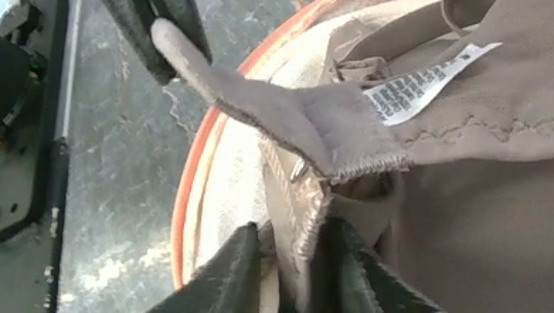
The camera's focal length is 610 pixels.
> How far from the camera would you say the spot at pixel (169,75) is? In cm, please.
11.4 centimetres.
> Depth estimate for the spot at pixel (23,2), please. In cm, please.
It's roughly 44.3 centimetres from the lens.
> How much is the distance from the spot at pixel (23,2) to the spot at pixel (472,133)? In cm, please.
That's roughly 40.6 centimetres.
